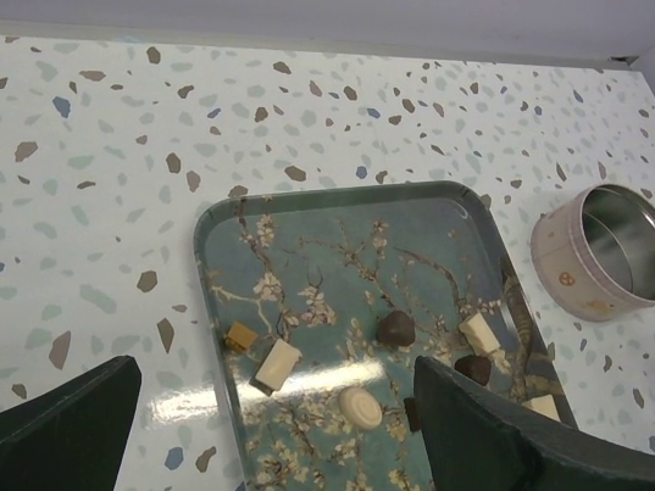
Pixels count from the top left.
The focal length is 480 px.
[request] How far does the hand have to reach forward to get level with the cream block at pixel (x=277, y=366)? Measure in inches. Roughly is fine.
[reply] Roughly 5 in ahead of the tips.
